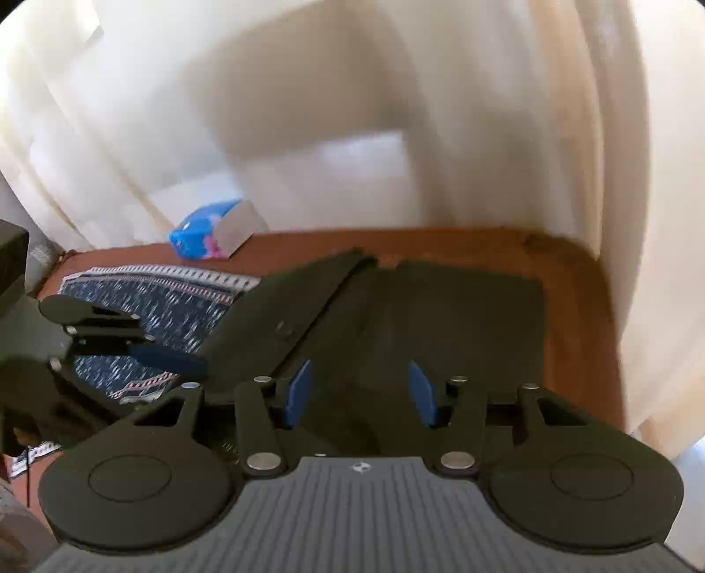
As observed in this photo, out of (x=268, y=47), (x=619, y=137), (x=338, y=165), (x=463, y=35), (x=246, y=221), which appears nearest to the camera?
(x=619, y=137)

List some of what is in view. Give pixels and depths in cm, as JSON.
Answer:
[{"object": "blue tissue pack", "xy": [216, 233], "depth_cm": 46.3}, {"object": "dark blue patterned cloth", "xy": [159, 303], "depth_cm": 46.3}]

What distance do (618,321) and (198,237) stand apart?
570 millimetres

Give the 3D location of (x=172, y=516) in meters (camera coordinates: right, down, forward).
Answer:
(-0.030, 0.036, 0.038)

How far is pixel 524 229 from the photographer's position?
36.9 centimetres

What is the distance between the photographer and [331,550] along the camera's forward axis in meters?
0.036

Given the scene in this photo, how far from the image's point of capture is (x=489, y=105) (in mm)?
277

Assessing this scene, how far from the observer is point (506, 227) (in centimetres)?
37.2

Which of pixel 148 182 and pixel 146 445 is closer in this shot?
pixel 146 445

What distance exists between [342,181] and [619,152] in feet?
1.055

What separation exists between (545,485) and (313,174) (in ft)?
1.396

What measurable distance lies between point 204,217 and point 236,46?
27.8 cm

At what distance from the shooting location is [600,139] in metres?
0.228

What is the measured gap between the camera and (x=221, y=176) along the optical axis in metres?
0.477

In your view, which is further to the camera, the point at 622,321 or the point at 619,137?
the point at 622,321

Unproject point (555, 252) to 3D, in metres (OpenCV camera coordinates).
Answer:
(0.217, -0.042, 0.319)

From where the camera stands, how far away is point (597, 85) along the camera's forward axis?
18.9 centimetres

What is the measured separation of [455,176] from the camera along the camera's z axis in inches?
13.93
